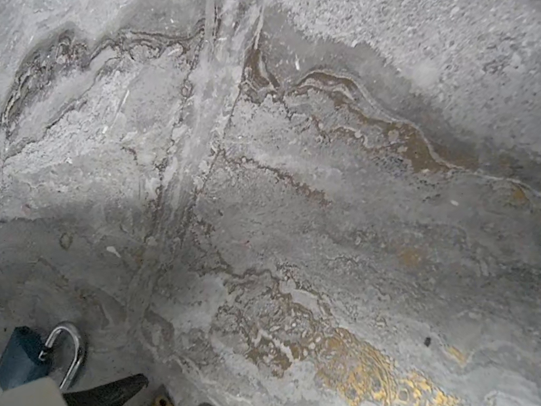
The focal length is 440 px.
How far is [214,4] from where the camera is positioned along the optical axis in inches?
10.29

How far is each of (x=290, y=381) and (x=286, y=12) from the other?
0.573 feet

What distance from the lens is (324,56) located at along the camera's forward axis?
217mm

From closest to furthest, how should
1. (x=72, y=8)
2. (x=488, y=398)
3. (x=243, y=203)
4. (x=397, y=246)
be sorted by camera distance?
(x=488, y=398) → (x=397, y=246) → (x=243, y=203) → (x=72, y=8)

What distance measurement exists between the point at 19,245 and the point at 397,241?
291 mm

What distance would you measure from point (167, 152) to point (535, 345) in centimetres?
20.9

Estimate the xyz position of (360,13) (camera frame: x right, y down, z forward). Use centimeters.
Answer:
(4.3, -8.5, 20.9)

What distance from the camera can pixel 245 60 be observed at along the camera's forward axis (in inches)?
9.58

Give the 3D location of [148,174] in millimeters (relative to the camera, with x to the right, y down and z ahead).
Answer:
(-75, -17, 275)

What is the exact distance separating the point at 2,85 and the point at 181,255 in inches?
9.95

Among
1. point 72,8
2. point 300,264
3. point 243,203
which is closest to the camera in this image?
point 300,264

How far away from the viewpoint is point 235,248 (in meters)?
0.233

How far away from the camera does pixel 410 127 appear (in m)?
0.190

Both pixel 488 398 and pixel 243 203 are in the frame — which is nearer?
pixel 488 398

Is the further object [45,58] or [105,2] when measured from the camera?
[45,58]

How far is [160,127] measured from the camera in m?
0.274

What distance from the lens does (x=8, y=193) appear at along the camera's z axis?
0.358 meters

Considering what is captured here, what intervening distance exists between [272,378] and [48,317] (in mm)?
185

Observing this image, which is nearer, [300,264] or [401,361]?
[401,361]

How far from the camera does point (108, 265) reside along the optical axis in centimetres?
28.5

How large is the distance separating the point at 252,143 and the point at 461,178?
0.352ft

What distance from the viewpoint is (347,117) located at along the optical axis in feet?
0.677

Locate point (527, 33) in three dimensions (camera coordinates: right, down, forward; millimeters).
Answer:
(101, -62, 168)
